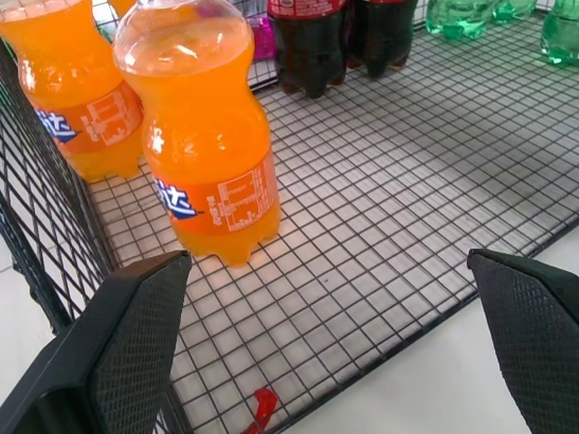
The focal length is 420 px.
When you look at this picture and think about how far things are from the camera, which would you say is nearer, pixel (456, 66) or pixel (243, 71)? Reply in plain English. Looks like pixel (243, 71).
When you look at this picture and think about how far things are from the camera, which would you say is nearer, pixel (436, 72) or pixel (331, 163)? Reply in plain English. Looks like pixel (331, 163).
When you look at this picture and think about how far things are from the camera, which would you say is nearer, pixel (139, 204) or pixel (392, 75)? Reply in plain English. Looks like pixel (139, 204).
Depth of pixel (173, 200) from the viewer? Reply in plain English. The camera is 8.0 in from pixel (173, 200).
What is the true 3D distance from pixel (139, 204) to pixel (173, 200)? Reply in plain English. Around 3.7 in, point to point.
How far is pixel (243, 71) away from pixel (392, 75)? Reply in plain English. Best guess: 9.3 in.
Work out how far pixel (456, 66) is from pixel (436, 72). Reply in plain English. Somewhere around 0.9 in.
